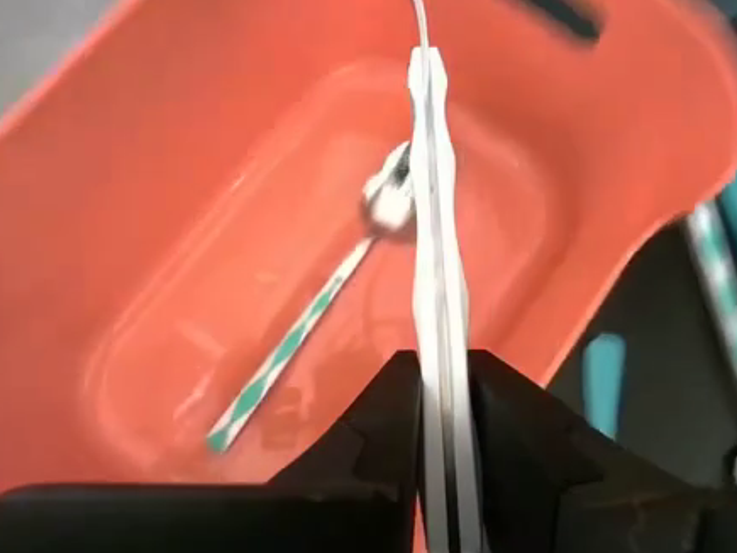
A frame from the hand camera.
the teal-striped handle at pixel x=307, y=312 camera depth (mm) = 277
point x=268, y=421 distance from lens (mm) = 271
distant one of point x=719, y=324, point x=363, y=491 = point x=719, y=324
camera range to point x=141, y=256 (mm) = 256
distance from camera to point x=526, y=195 (mm) = 291
camera-to-point x=531, y=36 distance (mm) = 225
depth to point x=690, y=438 (mm) = 276
